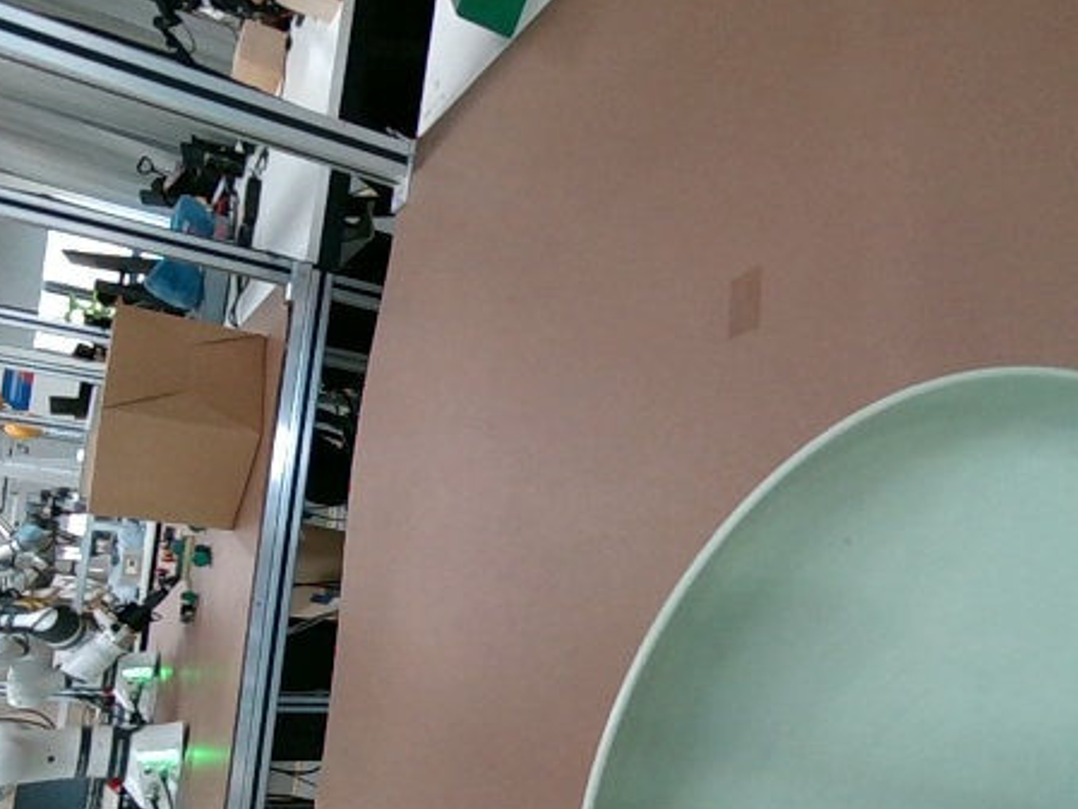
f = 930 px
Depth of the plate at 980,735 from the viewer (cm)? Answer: around 16.9 centimeters
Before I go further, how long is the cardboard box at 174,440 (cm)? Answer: around 37.2 centimeters
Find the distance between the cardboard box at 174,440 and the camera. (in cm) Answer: around 161.8 centimeters
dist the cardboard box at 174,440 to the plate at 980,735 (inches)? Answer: around 67.3 inches
